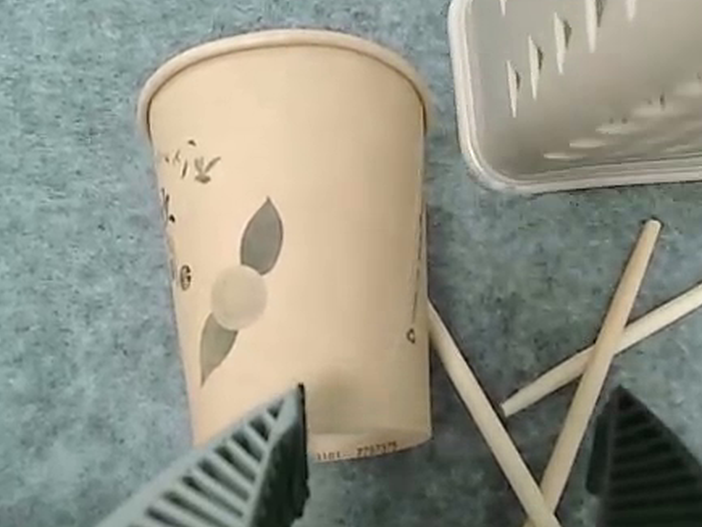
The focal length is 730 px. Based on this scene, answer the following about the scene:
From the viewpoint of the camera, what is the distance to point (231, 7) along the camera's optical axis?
21.2 centimetres

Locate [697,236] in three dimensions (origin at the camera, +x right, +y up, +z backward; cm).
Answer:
(9.4, 0.7, -19.8)

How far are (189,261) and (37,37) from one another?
9.6cm

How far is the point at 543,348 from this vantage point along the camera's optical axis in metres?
0.187

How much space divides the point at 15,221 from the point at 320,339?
9.9 centimetres

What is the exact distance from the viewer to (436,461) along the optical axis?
7.17 inches

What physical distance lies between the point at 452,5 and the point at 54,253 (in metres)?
0.130

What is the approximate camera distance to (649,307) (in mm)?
191

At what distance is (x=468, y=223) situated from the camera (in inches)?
7.68

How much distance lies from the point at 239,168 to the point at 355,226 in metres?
0.027

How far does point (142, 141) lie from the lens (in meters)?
0.202

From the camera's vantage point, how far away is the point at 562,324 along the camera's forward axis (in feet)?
0.619

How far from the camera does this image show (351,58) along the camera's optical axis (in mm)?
158

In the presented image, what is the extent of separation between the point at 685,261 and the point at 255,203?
11.9 cm

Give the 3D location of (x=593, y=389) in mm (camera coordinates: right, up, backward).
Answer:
(59, -31, -177)

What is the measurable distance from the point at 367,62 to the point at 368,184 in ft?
0.090

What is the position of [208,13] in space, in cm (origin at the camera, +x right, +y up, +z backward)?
(-4.0, 7.1, -21.1)

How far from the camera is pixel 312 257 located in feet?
0.482
